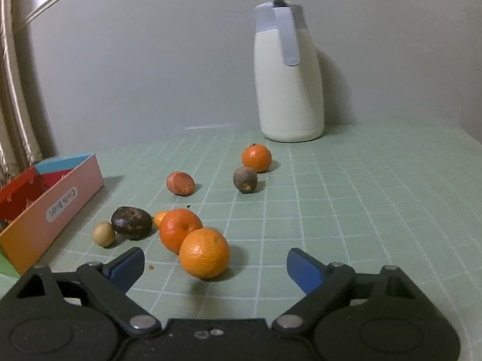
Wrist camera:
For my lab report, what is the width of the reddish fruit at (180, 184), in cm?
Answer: 3.8
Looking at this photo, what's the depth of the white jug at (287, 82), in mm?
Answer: 379
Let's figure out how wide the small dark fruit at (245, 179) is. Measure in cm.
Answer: 2.9
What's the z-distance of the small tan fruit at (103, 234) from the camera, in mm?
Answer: 235
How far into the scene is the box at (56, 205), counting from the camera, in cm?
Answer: 27.5
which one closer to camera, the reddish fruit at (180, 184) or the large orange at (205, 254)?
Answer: large orange
